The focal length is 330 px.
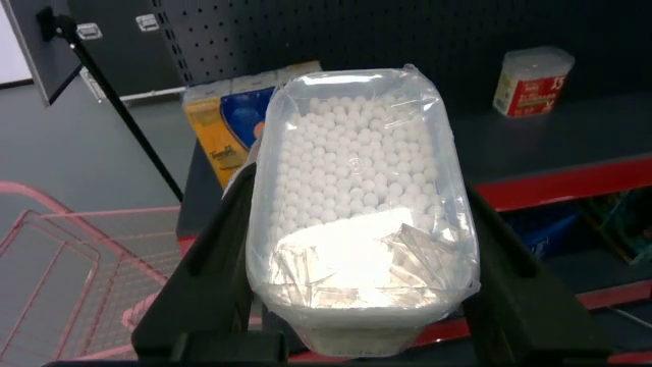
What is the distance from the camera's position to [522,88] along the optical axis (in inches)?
18.96

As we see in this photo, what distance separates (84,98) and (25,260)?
154.8 cm

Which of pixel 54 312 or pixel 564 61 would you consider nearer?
pixel 564 61

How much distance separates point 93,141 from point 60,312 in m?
1.265

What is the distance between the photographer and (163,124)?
2.315 m

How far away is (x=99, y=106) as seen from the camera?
256.6cm

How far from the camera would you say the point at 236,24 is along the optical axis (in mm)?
536

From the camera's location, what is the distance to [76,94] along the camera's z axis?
2732 millimetres

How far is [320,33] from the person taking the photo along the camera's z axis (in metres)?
0.562

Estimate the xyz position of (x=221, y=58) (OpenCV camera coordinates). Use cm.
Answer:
(-17.7, -22.1, 56.8)

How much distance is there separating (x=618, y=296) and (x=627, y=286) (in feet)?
0.087

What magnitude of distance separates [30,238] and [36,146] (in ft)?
2.938

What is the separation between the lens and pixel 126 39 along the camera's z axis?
7.132 ft

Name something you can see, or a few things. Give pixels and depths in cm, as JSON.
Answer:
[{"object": "red cart", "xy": [70, 266], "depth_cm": 161.2}]

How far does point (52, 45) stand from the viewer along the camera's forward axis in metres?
0.749

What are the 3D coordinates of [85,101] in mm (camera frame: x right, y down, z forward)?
(-1900, -694, 2639)

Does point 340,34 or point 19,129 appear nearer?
point 340,34

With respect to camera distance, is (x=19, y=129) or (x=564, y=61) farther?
(x=19, y=129)
